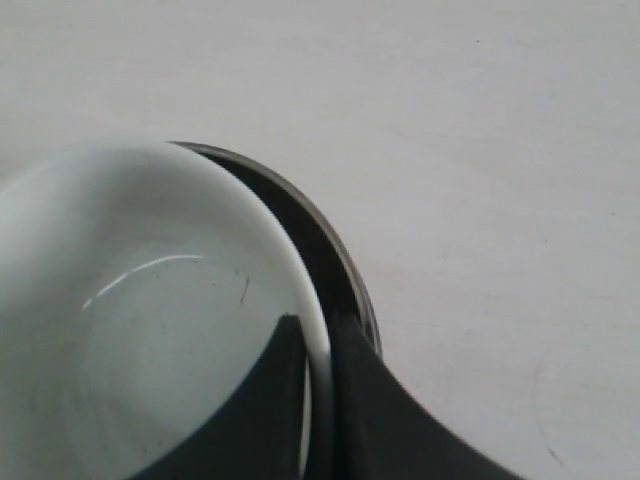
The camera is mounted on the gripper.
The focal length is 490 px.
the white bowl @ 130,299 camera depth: 16.5 cm
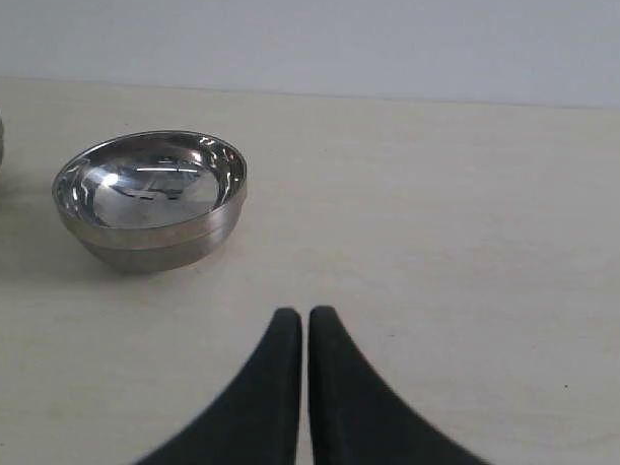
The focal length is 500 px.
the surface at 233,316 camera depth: 34.2 cm
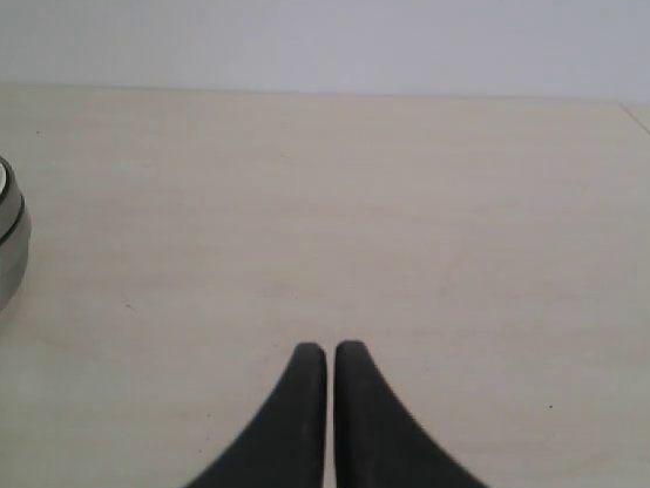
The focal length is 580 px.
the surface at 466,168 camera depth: 53.0 cm
